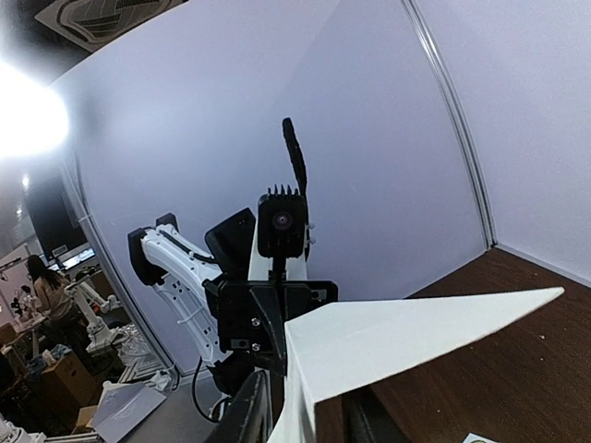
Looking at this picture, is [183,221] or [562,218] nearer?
[562,218]

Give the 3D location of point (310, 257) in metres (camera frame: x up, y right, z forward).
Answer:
(-0.096, 0.027, 0.778)

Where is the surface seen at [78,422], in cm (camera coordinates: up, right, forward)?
(-113.3, -123.4, 118.7)

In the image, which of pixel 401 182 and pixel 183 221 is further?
pixel 401 182

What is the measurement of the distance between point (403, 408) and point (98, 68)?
1.01m

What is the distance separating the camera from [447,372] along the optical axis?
47.8 cm

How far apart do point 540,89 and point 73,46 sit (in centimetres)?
281.8

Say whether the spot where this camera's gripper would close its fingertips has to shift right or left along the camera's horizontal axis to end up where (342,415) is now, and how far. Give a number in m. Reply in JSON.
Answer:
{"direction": "right", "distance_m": 0.075}

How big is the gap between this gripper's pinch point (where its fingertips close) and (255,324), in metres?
0.16

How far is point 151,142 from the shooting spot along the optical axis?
0.68 m

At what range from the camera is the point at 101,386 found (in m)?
2.45

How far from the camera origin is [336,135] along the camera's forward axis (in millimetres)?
736

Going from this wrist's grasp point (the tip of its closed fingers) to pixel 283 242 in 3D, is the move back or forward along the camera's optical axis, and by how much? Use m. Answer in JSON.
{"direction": "forward", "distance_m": 0.148}

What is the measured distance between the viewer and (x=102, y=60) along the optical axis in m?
0.62

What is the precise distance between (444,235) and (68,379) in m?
3.11

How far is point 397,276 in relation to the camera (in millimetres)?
819

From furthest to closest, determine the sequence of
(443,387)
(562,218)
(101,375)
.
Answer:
(101,375) > (562,218) > (443,387)

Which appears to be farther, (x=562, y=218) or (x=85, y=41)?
(x=85, y=41)

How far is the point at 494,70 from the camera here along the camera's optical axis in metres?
0.55

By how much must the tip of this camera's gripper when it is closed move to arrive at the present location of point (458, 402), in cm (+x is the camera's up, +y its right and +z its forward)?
(-24.4, 25.7, 31.3)

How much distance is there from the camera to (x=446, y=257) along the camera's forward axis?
2.733 ft

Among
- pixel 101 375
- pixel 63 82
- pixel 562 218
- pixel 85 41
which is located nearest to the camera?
pixel 562 218

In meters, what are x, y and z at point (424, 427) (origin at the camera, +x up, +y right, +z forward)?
(-0.329, 0.196, 0.393)

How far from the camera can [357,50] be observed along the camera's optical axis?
705mm

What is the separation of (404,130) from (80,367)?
334.1 centimetres

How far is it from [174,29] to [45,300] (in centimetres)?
313.6

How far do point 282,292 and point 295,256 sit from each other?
0.099ft
